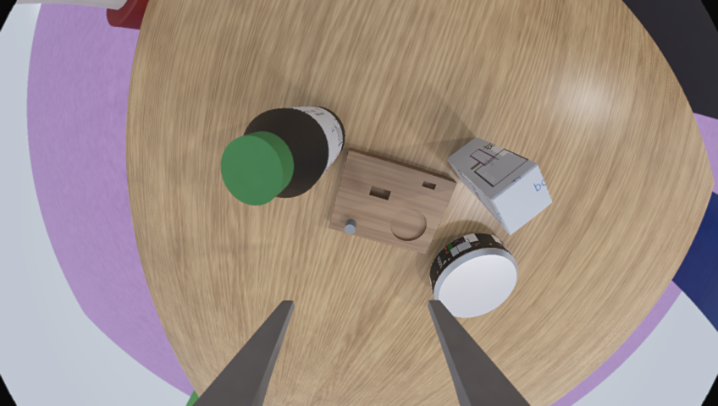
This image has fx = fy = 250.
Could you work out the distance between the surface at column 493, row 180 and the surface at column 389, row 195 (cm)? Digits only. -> 9.4
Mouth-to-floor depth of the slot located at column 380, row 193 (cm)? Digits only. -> 0.8
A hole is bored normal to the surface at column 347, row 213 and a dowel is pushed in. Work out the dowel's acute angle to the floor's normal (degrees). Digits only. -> 0
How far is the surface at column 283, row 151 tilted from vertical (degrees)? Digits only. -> 0
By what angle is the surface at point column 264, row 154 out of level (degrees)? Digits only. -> 0
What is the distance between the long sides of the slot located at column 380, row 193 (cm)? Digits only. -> 0.8
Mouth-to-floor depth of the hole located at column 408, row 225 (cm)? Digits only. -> 0.4
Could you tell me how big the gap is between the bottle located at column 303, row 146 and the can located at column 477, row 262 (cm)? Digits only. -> 12.5
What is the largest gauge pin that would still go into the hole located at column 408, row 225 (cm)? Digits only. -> 3.1
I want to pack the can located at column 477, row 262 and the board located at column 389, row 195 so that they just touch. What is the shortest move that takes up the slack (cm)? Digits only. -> 1.4
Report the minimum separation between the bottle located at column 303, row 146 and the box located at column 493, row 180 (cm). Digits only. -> 8.3
